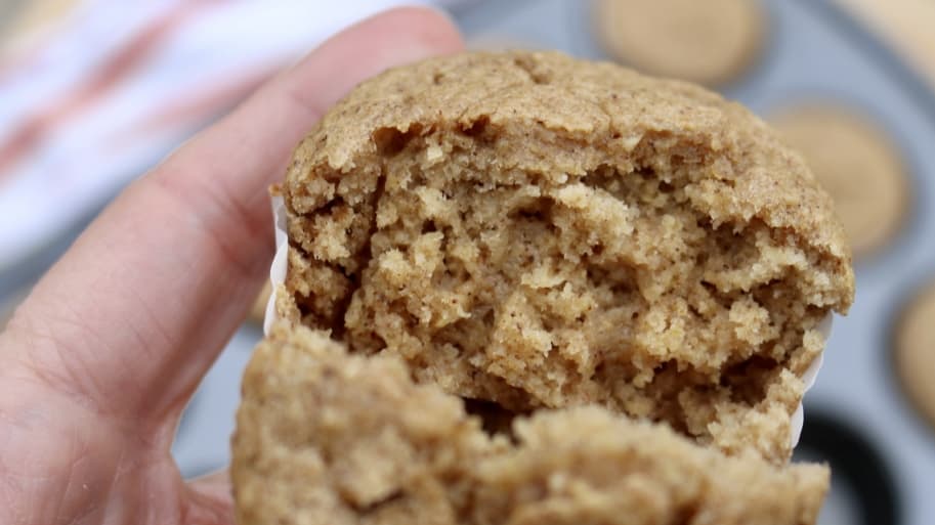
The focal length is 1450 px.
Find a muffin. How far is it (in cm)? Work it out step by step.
Pixel: (566, 243)
Edges: (290, 179), (847, 305)
Span in pixels = √((847 − 290)² + (305 − 179)²) = 571 px
Actual span ≈ 6.8 cm
Depth = focal length × actual span / span in pixels = 1450 × 6.8 / 571 = 17.3 cm
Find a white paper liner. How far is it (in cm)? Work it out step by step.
Pixel: (283, 271)
Edges: (274, 259), (812, 381)
Span in pixels = √((812 − 274)² + (381 − 259)²) = 552 px
Actual span ≈ 6.6 cm
Depth = focal length × actual span / span in pixels = 1450 × 6.6 / 552 = 17.3 cm
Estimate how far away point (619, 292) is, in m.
0.176
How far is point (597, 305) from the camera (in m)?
0.174
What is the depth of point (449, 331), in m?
0.175
